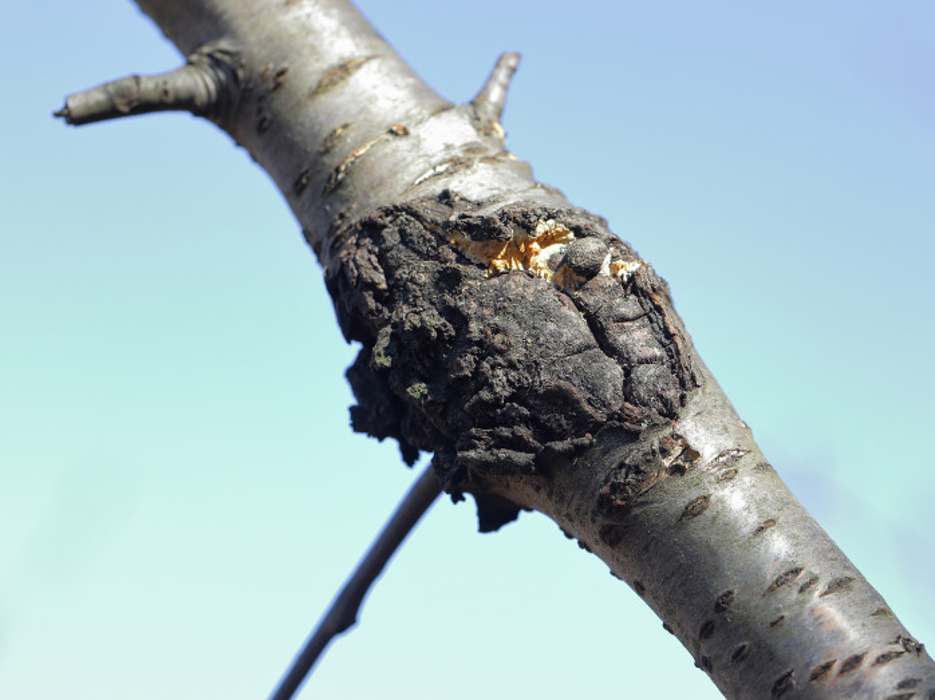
Let me know the depth of the rough black crust at (497,344). [millimetres]
196 millimetres
Along the viewing direction, how far away is the thin dark twig at (361,582)? [millimetres]
249 millimetres
Depth to the surface at (516,331), please. [millimetres]
196 millimetres
Estimate the camera's range to the surface at (519,431). [millimetres]
194 millimetres
What distance separates the surface at (557,271) from the camera? [millimetres]
201 millimetres
The surface at (328,134) is how far from the camera? [millimetres]
231 millimetres
What is the true 3D distance from the thin dark twig at (361,582) to the rough black crust at (497,344)? [millimetres]
71 millimetres
How far is the surface at (328,134) to the surface at (557,271)? [millimetres]
52 millimetres
